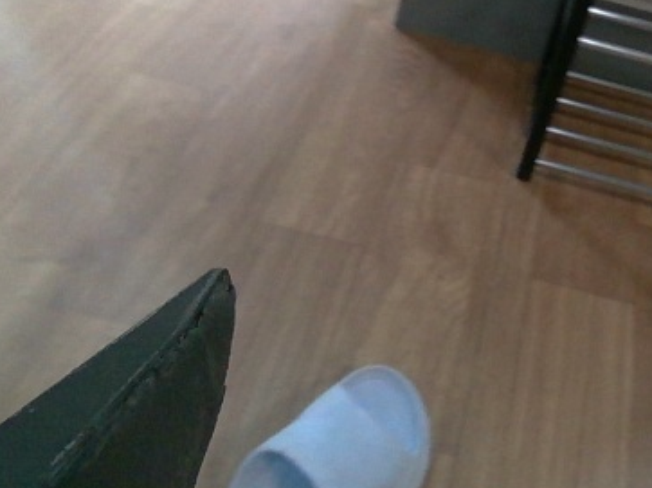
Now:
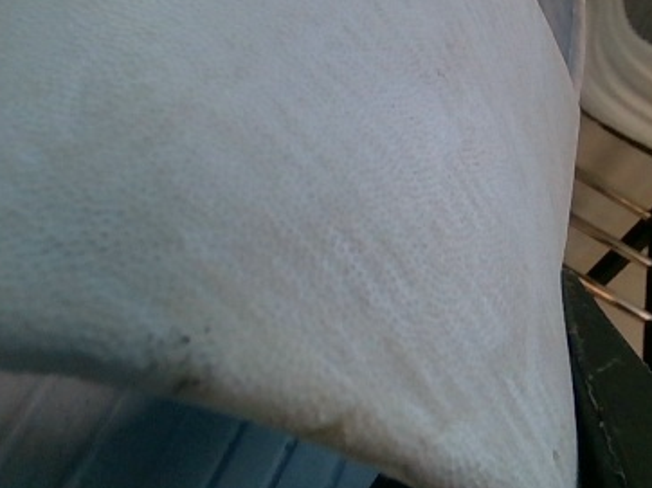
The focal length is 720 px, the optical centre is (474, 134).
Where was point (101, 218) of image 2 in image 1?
out of view
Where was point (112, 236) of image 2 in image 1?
out of view
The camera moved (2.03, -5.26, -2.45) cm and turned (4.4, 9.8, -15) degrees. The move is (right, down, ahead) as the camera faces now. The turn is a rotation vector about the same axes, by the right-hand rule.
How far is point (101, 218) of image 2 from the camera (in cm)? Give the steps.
Same point in image 1: out of view, so can't triangulate
Depth ≈ 5.6 cm
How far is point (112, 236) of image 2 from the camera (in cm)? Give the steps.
Same point in image 1: out of view, so can't triangulate
Depth ≈ 5.5 cm
